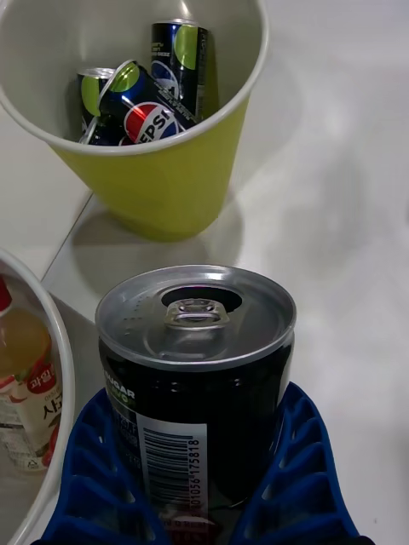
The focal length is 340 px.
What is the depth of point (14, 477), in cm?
33.1
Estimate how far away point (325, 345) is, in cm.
39.6
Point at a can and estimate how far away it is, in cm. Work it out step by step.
Pixel: (179, 55)
Edges: (152, 66), (205, 69)
Size in pixels = √((205 − 152)² + (69 − 66)²) = 53 px
Real size ≈ 5.0 cm
Distance from the camera = focal length × real size ÷ size in pixels = 340 × 5.0 ÷ 53 = 32.1 cm
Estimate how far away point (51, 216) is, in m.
0.457
